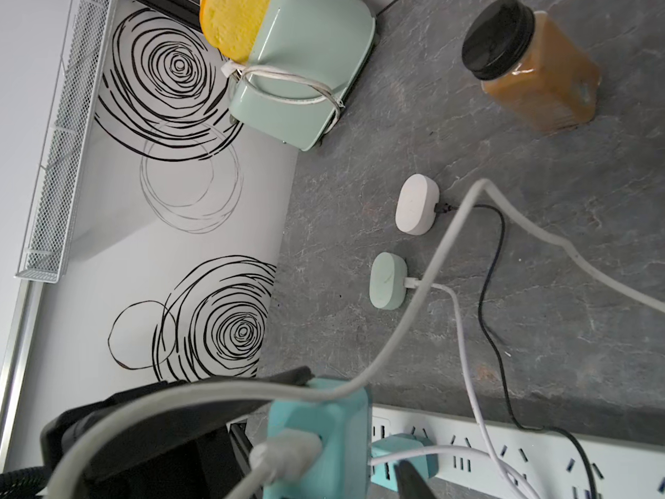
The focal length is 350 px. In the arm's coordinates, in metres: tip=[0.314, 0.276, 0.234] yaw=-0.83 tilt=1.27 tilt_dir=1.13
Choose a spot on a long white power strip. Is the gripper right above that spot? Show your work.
Long white power strip: at (650, 464)
Going straight down, the gripper lands at: (604, 491)
Gap right in the picture ~ 0.024 m
Gap up in the picture ~ 0.010 m
Picture right, in the arm's axes = (cos(yaw), sin(yaw)) = (cos(-0.83), sin(-0.83)) = (0.675, -0.738)
Picture up, in the arm's axes = (-sin(yaw), cos(yaw)) = (0.738, 0.675)
Move = gap right * picture right + gap up * picture up = 0.024 * (0.675, -0.738) + 0.010 * (0.738, 0.675) = (0.024, -0.011) m
New position = tip + move = (0.314, 0.276) + (0.024, -0.011) = (0.338, 0.265) m
Length of the move = sqrt(0.024**2 + (-0.011)**2) = 0.026 m
Lined up (within 0.02 m)? 0.026 >= 0.02, so no
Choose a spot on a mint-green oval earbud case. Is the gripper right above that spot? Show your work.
Mint-green oval earbud case: at (389, 281)
Going straight down, the gripper lands at: (604, 491)
Gap right in the picture ~ -0.143 m
Gap up in the picture ~ 0.192 m
Picture right, in the arm's axes = (cos(yaw), sin(yaw)) = (cos(-0.83), sin(-0.83)) = (0.675, -0.738)
Picture up, in the arm's axes = (-sin(yaw), cos(yaw)) = (0.738, 0.675)
Move = gap right * picture right + gap up * picture up = -0.143 * (0.675, -0.738) + 0.192 * (0.738, 0.675) = (0.045, 0.235) m
New position = tip + move = (0.314, 0.276) + (0.045, 0.235) = (0.359, 0.511) m
Length of the move = sqrt(0.045**2 + 0.235**2) = 0.239 m
Lined up (within 0.02 m)? 0.239 >= 0.02, so no
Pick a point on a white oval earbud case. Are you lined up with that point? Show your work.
White oval earbud case: at (417, 206)
Going straight down, the gripper lands at: (604, 491)
Gap right in the picture ~ -0.085 m
Gap up in the picture ~ 0.251 m
Picture right, in the arm's axes = (cos(yaw), sin(yaw)) = (cos(-0.83), sin(-0.83)) = (0.675, -0.738)
Picture up, in the arm's axes = (-sin(yaw), cos(yaw)) = (0.738, 0.675)
Move = gap right * picture right + gap up * picture up = -0.085 * (0.675, -0.738) + 0.251 * (0.738, 0.675) = (0.128, 0.232) m
New position = tip + move = (0.314, 0.276) + (0.128, 0.232) = (0.442, 0.508) m
Length of the move = sqrt(0.128**2 + 0.232**2) = 0.265 m
Lined up (within 0.02 m)? 0.265 >= 0.02, so no
